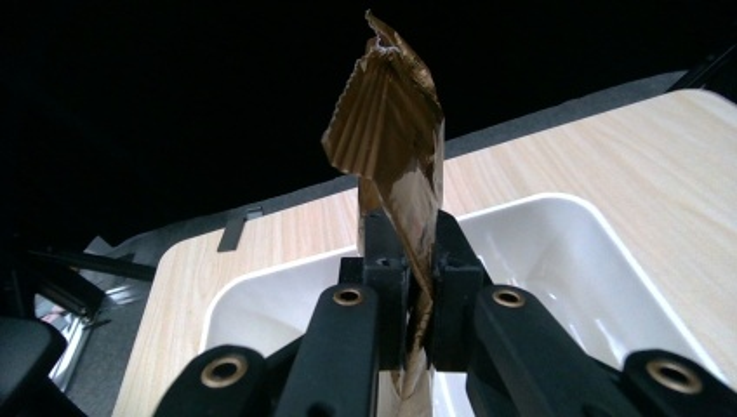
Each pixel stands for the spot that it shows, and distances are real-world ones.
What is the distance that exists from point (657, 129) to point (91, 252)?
1.552 metres

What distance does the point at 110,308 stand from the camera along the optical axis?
1.300 meters

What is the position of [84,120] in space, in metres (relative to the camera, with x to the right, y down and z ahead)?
(-0.718, -0.222, 0.948)

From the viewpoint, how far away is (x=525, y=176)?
0.364 meters

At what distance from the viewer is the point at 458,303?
78 millimetres

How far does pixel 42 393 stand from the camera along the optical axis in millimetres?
362

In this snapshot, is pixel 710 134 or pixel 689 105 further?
pixel 689 105

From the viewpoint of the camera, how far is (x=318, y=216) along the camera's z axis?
398 mm

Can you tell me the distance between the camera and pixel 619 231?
29.9 cm

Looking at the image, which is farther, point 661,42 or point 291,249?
point 661,42

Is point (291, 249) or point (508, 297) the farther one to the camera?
point (291, 249)

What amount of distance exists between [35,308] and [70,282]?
0.108 m

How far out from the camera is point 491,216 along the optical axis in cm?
23.0

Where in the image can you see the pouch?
(395,146)

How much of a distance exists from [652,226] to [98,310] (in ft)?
5.152

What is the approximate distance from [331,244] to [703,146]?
1.139 feet

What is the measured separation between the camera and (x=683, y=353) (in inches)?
6.28

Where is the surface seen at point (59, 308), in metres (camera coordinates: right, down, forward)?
(-1.054, 0.344, 1.283)
